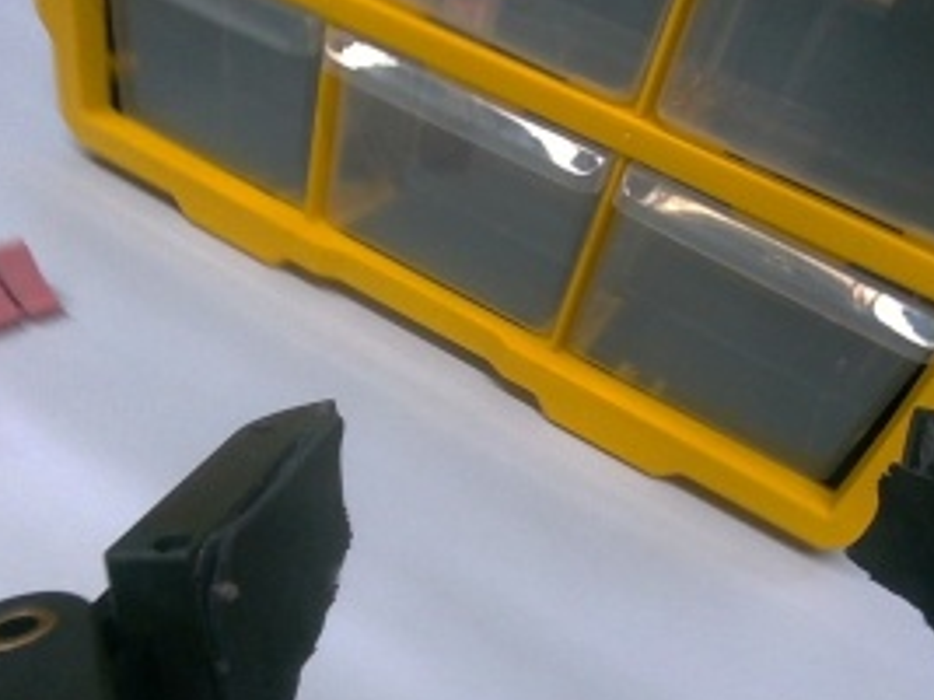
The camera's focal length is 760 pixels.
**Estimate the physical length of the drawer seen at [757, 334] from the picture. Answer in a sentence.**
The actual length of the drawer seen at [757, 334] is close to 110mm.

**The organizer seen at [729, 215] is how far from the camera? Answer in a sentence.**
The distance from the camera to the organizer seen at [729, 215] is 243mm.

